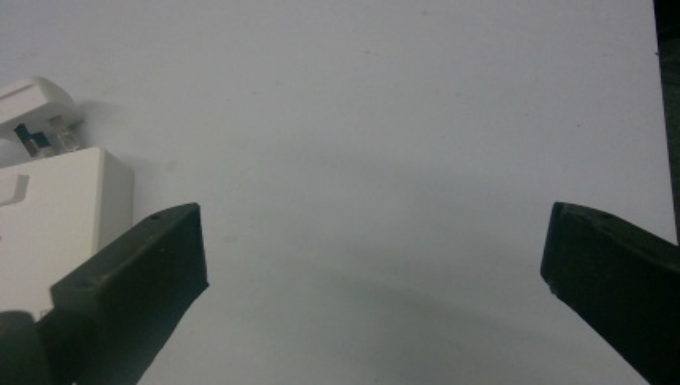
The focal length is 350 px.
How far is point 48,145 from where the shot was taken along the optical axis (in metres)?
0.193

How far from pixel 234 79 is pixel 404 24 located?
0.116m

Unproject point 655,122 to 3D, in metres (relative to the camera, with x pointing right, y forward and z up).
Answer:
(0.167, 0.183, 0.037)

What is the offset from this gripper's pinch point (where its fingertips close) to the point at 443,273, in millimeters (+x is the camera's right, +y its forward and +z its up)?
(38, 43, -30)

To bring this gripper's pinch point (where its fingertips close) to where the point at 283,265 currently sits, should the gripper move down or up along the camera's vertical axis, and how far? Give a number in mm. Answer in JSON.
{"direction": "down", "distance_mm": 28}

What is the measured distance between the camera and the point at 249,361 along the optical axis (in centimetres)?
14.4

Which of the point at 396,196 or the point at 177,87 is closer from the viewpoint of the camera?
the point at 396,196

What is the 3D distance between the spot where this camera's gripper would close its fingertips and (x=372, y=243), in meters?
0.055

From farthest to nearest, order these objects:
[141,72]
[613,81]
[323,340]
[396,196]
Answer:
[141,72] > [613,81] > [396,196] > [323,340]

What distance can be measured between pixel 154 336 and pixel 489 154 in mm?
168

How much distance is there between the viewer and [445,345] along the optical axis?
0.142 metres

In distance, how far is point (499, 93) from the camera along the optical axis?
19.9 cm

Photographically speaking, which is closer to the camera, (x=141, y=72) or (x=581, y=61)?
(x=581, y=61)

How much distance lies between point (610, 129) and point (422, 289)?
0.135 m

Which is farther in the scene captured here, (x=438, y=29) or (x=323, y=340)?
(x=438, y=29)

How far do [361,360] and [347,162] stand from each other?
0.094 metres

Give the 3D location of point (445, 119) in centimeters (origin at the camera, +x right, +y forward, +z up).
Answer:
(5.9, 19.3, 4.0)

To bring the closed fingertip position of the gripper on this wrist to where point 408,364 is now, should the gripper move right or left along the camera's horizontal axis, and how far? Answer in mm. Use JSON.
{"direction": "right", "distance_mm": 19}

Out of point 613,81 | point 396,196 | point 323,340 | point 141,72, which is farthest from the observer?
point 141,72

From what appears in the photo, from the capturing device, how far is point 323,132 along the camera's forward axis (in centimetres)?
19.4

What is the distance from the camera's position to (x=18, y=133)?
0.599 ft

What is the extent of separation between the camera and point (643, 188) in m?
0.167

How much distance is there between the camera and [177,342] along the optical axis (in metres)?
0.150

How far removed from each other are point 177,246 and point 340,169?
0.375 feet

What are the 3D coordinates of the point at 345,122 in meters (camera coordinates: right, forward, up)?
(0.003, 0.196, 0.039)

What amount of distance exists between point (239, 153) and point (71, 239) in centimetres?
8.5

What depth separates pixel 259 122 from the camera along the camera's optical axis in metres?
0.200
